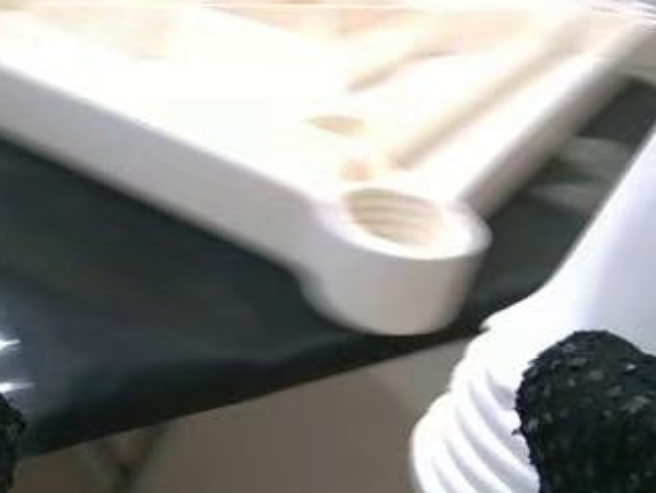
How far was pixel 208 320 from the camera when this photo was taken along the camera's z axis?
0.325m

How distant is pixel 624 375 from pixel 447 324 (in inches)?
9.57

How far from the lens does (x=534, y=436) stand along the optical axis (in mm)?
101

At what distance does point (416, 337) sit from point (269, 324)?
0.188ft

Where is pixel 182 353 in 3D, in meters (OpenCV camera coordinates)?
(-0.054, 0.040, 0.303)

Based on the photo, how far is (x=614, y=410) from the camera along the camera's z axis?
8.6 cm

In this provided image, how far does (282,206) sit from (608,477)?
257 millimetres

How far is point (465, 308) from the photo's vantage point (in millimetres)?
339

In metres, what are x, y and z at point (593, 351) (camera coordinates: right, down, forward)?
(0.030, 0.012, 0.098)

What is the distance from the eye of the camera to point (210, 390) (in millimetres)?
294

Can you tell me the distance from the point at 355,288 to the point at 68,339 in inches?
4.29

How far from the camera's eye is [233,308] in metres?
0.335

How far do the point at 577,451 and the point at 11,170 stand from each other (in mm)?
344

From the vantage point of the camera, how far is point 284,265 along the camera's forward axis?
0.368m

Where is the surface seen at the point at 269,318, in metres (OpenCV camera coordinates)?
(-0.024, 0.029, 0.334)

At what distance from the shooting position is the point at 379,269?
31.4cm

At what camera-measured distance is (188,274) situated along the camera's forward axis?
13.73 inches

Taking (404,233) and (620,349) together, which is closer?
(620,349)
